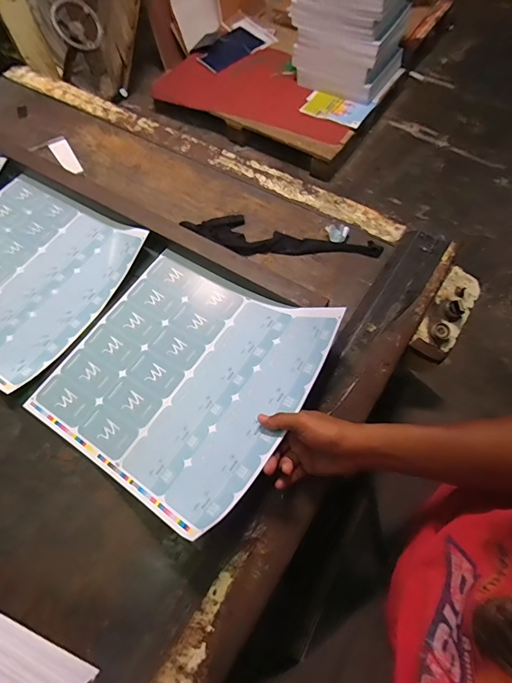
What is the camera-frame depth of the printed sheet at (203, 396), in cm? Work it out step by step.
Opposite edges: (342, 308), (164, 523)
Real size across the view ~ 42.1 cm
Size in pixels = sqrt((342 - 164)**2 + (523 - 308)**2) = 279 px
Focal length ~ 390 px
Distance from the camera = focal length * real size / size in pixels = 390 * 42.1 / 279 = 58.8 cm
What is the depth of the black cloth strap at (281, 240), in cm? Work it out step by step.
Opposite edges: (201, 223), (377, 258)
Real size across the view ~ 33.1 cm
Size in pixels = sqrt((377 - 201)**2 + (258 - 223)**2) = 179 px
Distance from the camera = focal length * real size / size in pixels = 390 * 33.1 / 179 = 72.1 cm
